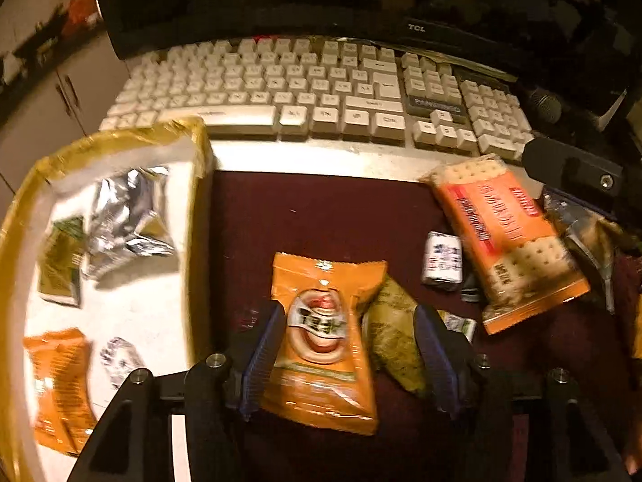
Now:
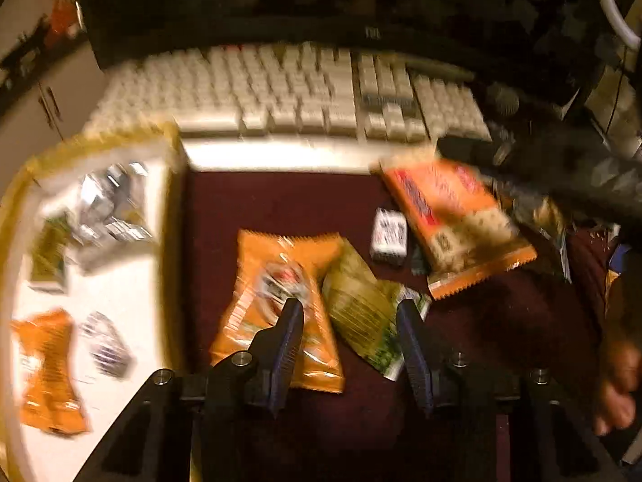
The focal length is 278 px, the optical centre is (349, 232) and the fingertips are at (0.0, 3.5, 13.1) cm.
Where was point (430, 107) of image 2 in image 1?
[479, 114]
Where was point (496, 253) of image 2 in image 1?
[553, 285]
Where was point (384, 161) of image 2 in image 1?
[436, 173]
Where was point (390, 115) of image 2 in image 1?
[439, 122]
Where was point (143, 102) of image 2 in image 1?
[168, 97]
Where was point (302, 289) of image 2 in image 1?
[340, 319]
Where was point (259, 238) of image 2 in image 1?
[295, 259]
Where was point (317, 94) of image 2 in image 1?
[360, 95]
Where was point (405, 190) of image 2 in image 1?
[459, 207]
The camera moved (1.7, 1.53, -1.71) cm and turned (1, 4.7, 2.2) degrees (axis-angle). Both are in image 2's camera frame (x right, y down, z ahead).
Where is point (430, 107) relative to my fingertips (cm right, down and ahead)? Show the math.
Same point in image 1: (479, 114)
Lens distortion: too large to triangulate
Estimated depth ≈ 25.4 cm
Right of the camera ≈ 8.2 cm
Down from the camera ≈ -12.8 cm
Offset = (right, down, depth) − fingertips = (8.2, -12.8, 25.4) − (0.0, 3.5, 13.1) = (8.2, -16.3, 12.3) cm
Between the fingers? no
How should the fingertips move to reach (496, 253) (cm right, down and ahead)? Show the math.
Same point in image 1: (553, 285)
Lens distortion: too large to triangulate
Estimated depth ≈ 14.7 cm
Right of the camera ≈ 8.6 cm
Down from the camera ≈ 1.2 cm
Offset = (right, down, depth) − fingertips = (8.6, 1.2, 14.7) − (0.0, 3.5, 13.1) = (8.6, -2.3, 1.6) cm
Between the fingers? no
